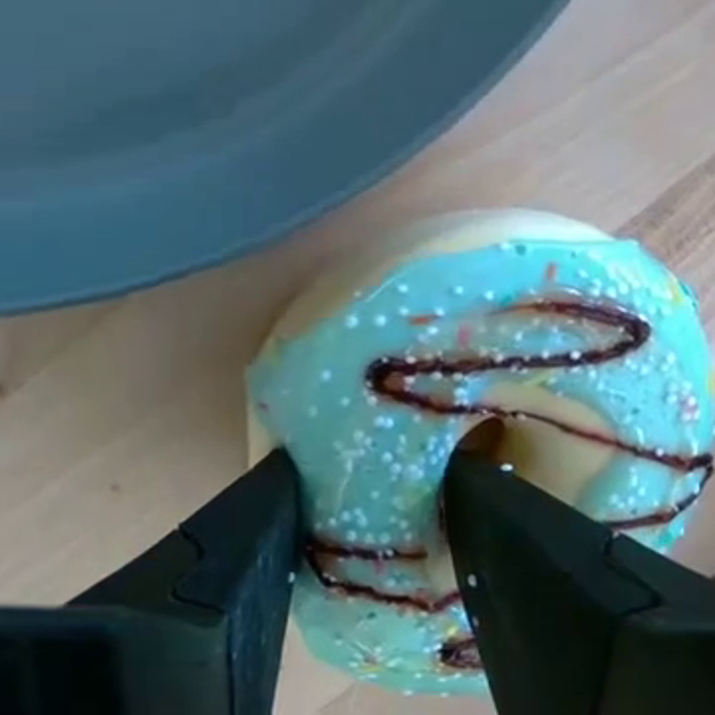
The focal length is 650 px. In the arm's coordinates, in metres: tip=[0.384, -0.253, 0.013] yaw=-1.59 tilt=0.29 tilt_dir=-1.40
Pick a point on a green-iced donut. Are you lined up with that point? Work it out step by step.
Green-iced donut: pixel (523, 378)
Where the gripper would land: (351, 478)
Error right in the picture ≈ 0.014 m
Error up in the picture ≈ 0.024 m
Picture right, in the arm's axes = (cos(yaw), sin(yaw)) = (cos(-1.59), sin(-1.59)) = (-0.019, -1.000)
Picture up, in the arm's axes = (-sin(yaw), cos(yaw)) = (1.000, -0.019)
Move = error right * picture right + error up * picture up = 0.014 * (-0.019, -1.000) + 0.024 * (1.000, -0.019) = (0.024, -0.014) m
Goal = tip + move = (0.384, -0.253) + (0.024, -0.014) = (0.408, -0.267) m
Distance to move = sqrt(0.024^2 + (-0.014)^2) = 0.028 m
Lined up (within 0.02 m)? 0.028 >= 0.02, so no
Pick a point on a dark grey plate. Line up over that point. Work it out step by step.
Dark grey plate: pixel (48, 138)
Where the gripper would land: (351, 478)
Error right in the picture ≈ -0.043 m
Error up in the picture ≈ 0.054 m
Picture right, in the arm's axes = (cos(yaw), sin(yaw)) = (cos(-1.59), sin(-1.59)) = (-0.019, -1.000)
Picture up, in the arm's axes = (-sin(yaw), cos(yaw)) = (1.000, -0.019)
Move = error right * picture right + error up * picture up = -0.043 * (-0.019, -1.000) + 0.054 * (1.000, -0.019) = (0.055, 0.042) m
Goal = tip + move = (0.384, -0.253) + (0.055, 0.042) = (0.439, -0.211) m
Distance to move = sqrt(0.055^2 + 0.042^2) = 0.069 m
Lined up to begin with (within 0.02 m)? 0.069 >= 0.02, so no
